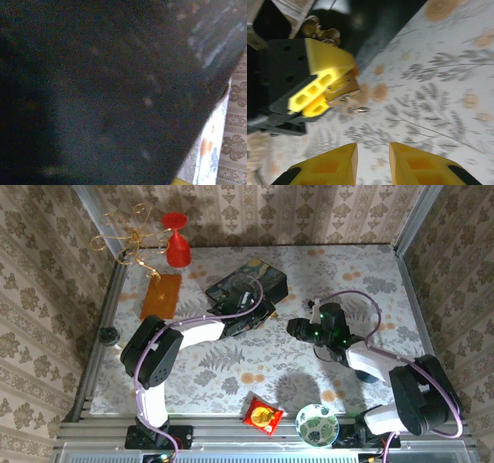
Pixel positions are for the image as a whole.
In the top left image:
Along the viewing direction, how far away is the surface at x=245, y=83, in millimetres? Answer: I'd say 593 millimetres.
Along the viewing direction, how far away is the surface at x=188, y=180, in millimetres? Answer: I'd say 394 millimetres.
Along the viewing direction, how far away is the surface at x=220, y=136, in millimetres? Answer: I'd say 531 millimetres.
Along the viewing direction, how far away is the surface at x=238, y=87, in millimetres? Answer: I'd say 601 millimetres.
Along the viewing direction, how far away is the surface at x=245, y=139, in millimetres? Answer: I'd say 568 millimetres.
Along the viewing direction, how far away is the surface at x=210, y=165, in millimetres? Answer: I'd say 492 millimetres.
